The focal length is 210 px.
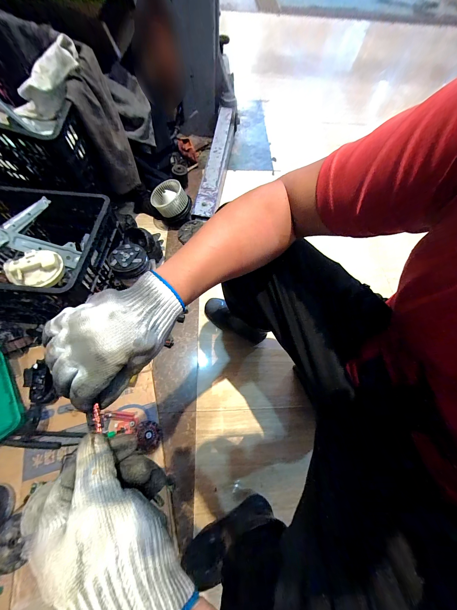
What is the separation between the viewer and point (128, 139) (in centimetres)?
80.9

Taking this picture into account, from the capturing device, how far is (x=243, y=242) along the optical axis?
262mm

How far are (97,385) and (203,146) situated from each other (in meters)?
1.459

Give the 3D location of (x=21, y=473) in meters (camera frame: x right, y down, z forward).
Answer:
(-0.557, 0.452, 0.572)

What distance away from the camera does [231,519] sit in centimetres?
51.1

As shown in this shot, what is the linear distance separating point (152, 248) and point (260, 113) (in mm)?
1653

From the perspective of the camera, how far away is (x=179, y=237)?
78.9cm

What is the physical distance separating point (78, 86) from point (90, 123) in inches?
3.20

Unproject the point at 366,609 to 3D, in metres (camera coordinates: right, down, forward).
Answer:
(0.124, 0.275, 0.192)

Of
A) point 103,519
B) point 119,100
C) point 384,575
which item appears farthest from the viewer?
point 119,100

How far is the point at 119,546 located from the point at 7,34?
1.122 m

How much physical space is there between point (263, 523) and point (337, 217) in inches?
22.86

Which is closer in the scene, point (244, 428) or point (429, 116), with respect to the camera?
point (429, 116)

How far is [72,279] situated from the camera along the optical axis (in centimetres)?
52.4

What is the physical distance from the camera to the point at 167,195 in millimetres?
919

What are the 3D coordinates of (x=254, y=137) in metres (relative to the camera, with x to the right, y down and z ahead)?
(0.180, -1.174, 1.490)

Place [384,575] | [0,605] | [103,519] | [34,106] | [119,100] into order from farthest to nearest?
1. [119,100]
2. [34,106]
3. [0,605]
4. [384,575]
5. [103,519]

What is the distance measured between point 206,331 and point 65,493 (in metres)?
0.617

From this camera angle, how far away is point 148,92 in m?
1.349

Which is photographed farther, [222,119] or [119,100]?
[222,119]

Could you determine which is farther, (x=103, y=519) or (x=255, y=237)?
(x=255, y=237)

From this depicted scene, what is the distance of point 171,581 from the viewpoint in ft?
0.444

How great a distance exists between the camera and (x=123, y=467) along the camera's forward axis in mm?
184
